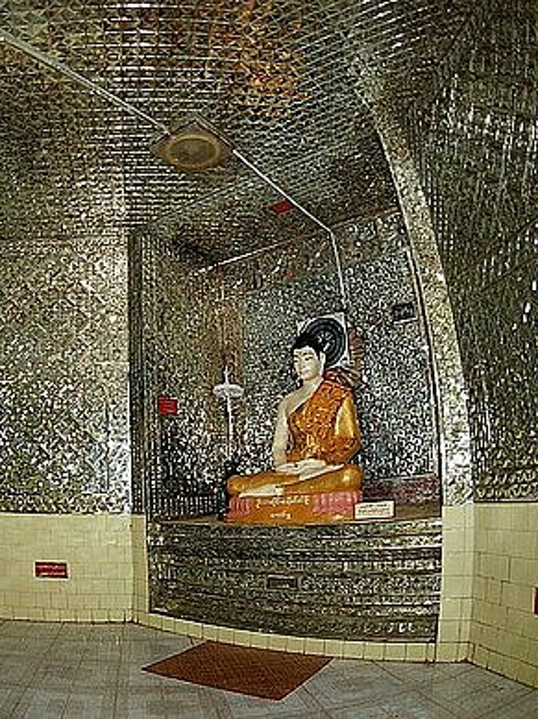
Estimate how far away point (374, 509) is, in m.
4.20
